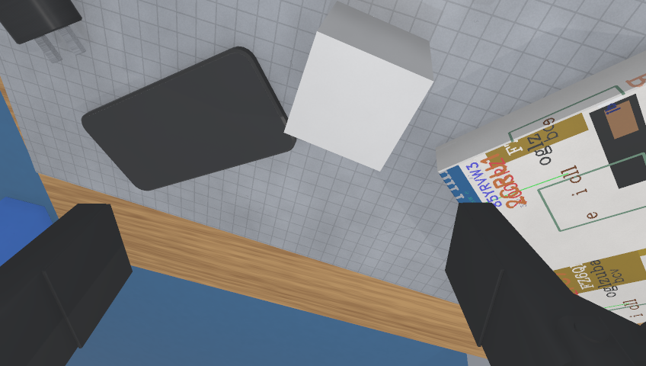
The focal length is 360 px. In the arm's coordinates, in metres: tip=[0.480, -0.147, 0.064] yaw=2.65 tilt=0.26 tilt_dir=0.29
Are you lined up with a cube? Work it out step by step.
Cube: pixel (360, 86)
Going straight down, the gripper lands at: (338, 93)
Error right in the picture: about 0.010 m
Error up in the picture: about 0.004 m
Picture right, in the arm's axes = (cos(yaw), sin(yaw)) = (cos(2.65), sin(2.65)) = (-0.882, 0.472)
Picture up, in the arm's axes = (-sin(yaw), cos(yaw)) = (-0.472, -0.882)
Move = error right * picture right + error up * picture up = 0.010 * (-0.882, 0.472) + 0.004 * (-0.472, -0.882) = (-0.011, 0.001) m
Goal = tip + move = (0.480, -0.147) + (-0.011, 0.001) = (0.469, -0.146) m
Length of the move = sqrt((-0.011)^2 + 0.001^2) = 0.011 m
Lined up (within 0.02 m)? 0.011 < 0.02, so yes
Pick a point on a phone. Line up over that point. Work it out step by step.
Phone: pixel (193, 122)
Going straight down, the gripper lands at: (338, 93)
Error right in the picture: about -0.112 m
Error up in the picture: about -0.054 m
Picture right, in the arm's axes = (cos(yaw), sin(yaw)) = (cos(2.65), sin(2.65)) = (-0.882, 0.472)
Picture up, in the arm's axes = (-sin(yaw), cos(yaw)) = (-0.472, -0.882)
Move = error right * picture right + error up * picture up = -0.112 * (-0.882, 0.472) + (-0.054) * (-0.472, -0.882) = (0.124, -0.005) m
Goal = tip + move = (0.480, -0.147) + (0.124, -0.005) = (0.604, -0.152) m
Length of the move = sqrt(0.124^2 + (-0.005)^2) = 0.124 m
Lined up before the move (within 0.02 m)? 0.124 >= 0.02, so no
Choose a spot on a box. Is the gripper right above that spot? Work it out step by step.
Box: pixel (570, 181)
Going straight down, the gripper lands at: (338, 93)
Error right in the picture: about 0.133 m
Error up in the picture: about -0.056 m
Picture right, in the arm's axes = (cos(yaw), sin(yaw)) = (cos(2.65), sin(2.65)) = (-0.882, 0.472)
Picture up, in the arm's axes = (-sin(yaw), cos(yaw)) = (-0.472, -0.882)
Move = error right * picture right + error up * picture up = 0.133 * (-0.882, 0.472) + (-0.056) * (-0.472, -0.882) = (-0.091, 0.112) m
Goal = tip + move = (0.480, -0.147) + (-0.091, 0.112) = (0.389, -0.035) m
Length of the move = sqrt((-0.091)^2 + 0.112^2) = 0.144 m
Lined up (within 0.02 m)? 0.144 >= 0.02, so no
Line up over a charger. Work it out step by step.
Charger: pixel (41, 22)
Going straight down, the gripper lands at: (338, 93)
Error right in the picture: about -0.182 m
Error up in the picture: about 0.015 m
Picture right, in the arm's axes = (cos(yaw), sin(yaw)) = (cos(2.65), sin(2.65)) = (-0.882, 0.472)
Picture up, in the arm's axes = (-sin(yaw), cos(yaw)) = (-0.472, -0.882)
Move = error right * picture right + error up * picture up = -0.182 * (-0.882, 0.472) + 0.015 * (-0.472, -0.882) = (0.153, -0.099) m
Goal = tip + move = (0.480, -0.147) + (0.153, -0.099) = (0.633, -0.246) m
Length of the move = sqrt(0.153^2 + (-0.099)^2) = 0.182 m
Lined up before the move (within 0.02 m)? 0.182 >= 0.02, so no
